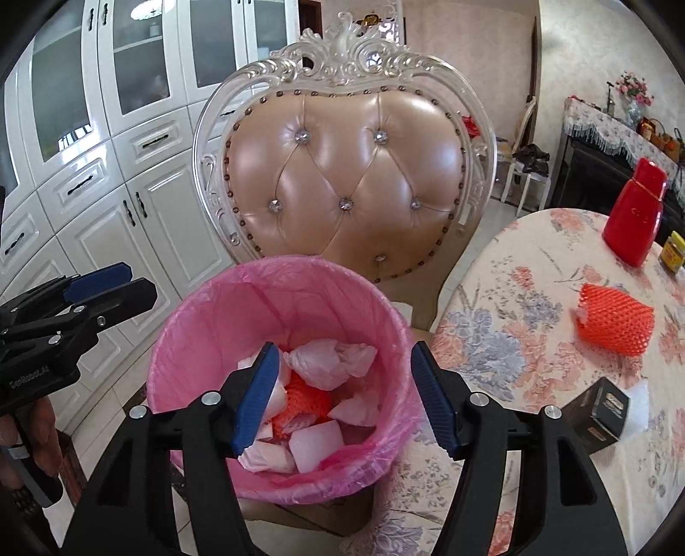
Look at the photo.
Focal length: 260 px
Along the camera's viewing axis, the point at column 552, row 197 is 168.2 cm out.
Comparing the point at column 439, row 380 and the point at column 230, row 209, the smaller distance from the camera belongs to the point at column 439, row 380.
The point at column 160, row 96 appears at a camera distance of 69.0 cm.
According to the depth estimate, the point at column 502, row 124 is 261.5 cm from the camera.
